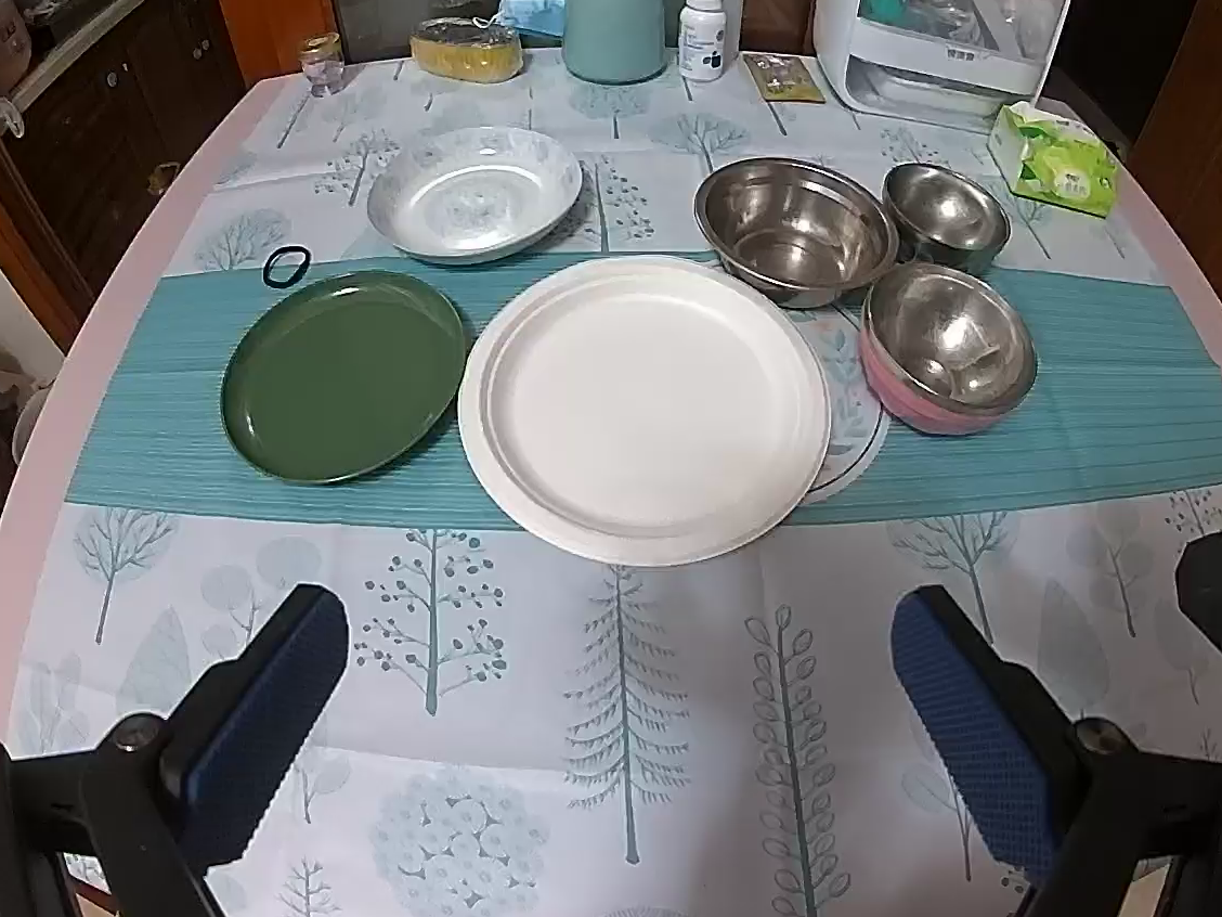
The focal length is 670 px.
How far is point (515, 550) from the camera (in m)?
0.359
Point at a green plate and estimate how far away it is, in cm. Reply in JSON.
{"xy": [350, 367], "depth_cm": 42.4}
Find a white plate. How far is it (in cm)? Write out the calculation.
Pixel: (639, 407)
Edge pixels: (458, 411), (829, 411)
Size in the image = 829 - 458 = 371 px
Physical size: about 22.5 cm
Distance from the camera = focal length * physical size / size in the image = 670 * 22.5 / 371 = 40.6 cm
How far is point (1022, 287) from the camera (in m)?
0.488
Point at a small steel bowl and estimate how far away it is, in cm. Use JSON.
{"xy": [795, 230], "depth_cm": 50.2}
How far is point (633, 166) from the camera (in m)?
0.565
